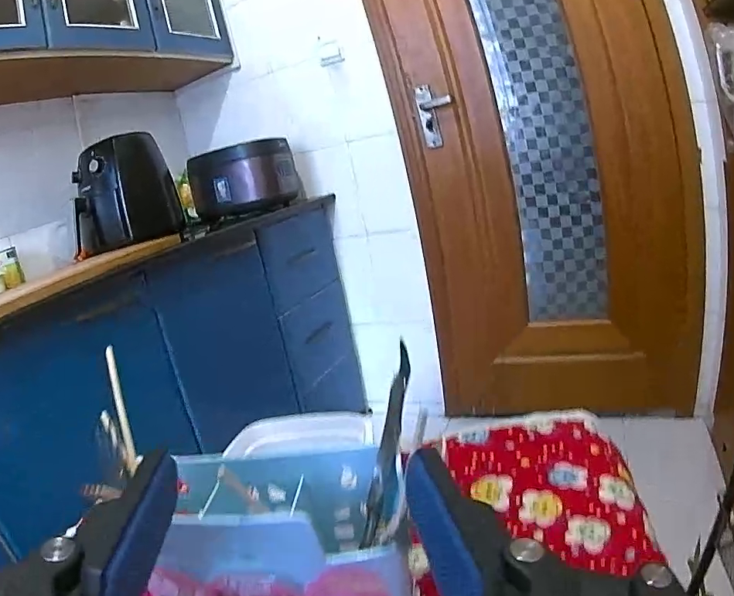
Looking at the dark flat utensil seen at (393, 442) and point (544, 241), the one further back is point (544, 241).
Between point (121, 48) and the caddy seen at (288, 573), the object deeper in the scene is point (121, 48).
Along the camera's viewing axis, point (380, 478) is 274 mm out.
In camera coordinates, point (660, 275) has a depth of 1176 mm.
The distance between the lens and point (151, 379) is 822 mm.
